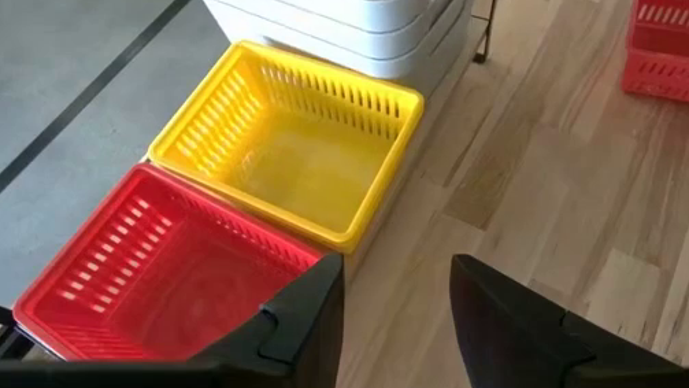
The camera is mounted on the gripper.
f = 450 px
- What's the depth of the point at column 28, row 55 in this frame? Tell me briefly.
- Somewhere near 1528 millimetres.
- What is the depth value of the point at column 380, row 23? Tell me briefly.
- Close to 258 millimetres.
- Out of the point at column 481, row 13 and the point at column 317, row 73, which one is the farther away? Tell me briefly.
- Farther: the point at column 481, row 13
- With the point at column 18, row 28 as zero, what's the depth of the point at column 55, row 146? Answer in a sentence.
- Depth difference is -305 millimetres.
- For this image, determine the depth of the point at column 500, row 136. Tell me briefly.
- About 389 millimetres.
